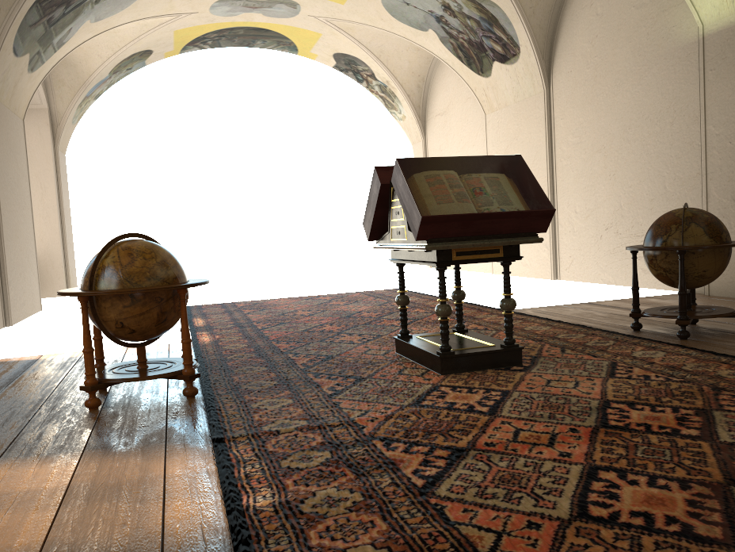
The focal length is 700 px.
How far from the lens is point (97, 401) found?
5808 mm

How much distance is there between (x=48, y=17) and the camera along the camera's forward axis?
13709 millimetres

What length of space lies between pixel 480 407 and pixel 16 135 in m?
13.1

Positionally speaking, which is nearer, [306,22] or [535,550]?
[535,550]

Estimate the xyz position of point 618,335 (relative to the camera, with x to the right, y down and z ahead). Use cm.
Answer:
(278, 66, 775)

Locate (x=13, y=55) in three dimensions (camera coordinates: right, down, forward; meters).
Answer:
(-6.62, -4.12, 13.31)

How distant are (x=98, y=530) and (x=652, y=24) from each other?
12069 mm

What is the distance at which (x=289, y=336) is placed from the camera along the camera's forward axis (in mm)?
9168

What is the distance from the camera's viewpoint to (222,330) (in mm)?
10218

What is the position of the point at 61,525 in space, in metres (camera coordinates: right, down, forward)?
(-1.49, 1.21, 3.42)

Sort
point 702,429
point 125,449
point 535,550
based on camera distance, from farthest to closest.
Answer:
1. point 125,449
2. point 702,429
3. point 535,550

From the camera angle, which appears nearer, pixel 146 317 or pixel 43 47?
pixel 146 317

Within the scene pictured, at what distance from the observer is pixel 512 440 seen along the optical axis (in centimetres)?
423

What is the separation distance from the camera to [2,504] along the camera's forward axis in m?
3.76

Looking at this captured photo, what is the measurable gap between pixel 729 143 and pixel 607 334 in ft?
15.2

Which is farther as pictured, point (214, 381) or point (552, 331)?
point (552, 331)

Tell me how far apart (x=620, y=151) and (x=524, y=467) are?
10762 mm

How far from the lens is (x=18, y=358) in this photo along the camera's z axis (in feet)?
29.3

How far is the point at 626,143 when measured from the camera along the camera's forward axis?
42.6 feet

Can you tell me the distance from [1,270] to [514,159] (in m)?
10.1

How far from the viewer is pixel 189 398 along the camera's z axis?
6.02 m

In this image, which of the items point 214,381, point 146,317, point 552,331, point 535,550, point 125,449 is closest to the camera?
point 535,550

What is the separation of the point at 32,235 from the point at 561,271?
458 inches
